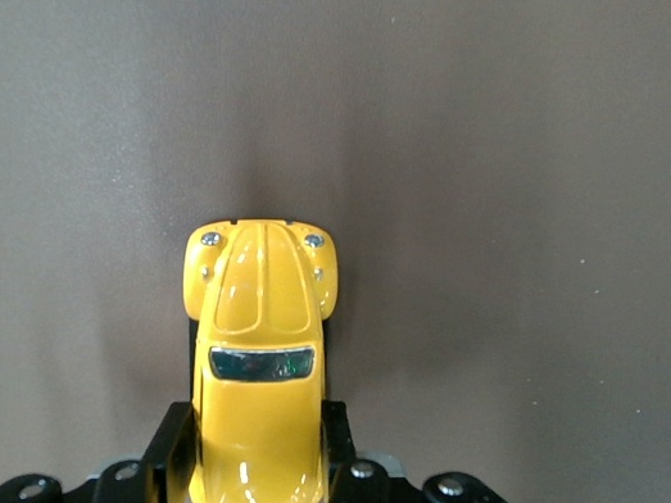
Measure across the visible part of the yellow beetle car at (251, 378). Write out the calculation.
Real span ~ 3.8 cm
Edges: (191, 378), (323, 378)
Span in the image = 323 - 191 = 132 px
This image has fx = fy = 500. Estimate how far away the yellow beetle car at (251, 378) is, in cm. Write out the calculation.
Distance = focal length * real span / span in the image = 500 * 3.8 / 132 = 14.4 cm
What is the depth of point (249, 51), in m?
0.154
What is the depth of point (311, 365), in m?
0.138
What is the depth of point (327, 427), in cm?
14.0
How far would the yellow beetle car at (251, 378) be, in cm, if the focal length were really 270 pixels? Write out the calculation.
Distance = focal length * real span / span in the image = 270 * 3.8 / 132 = 7.8 cm
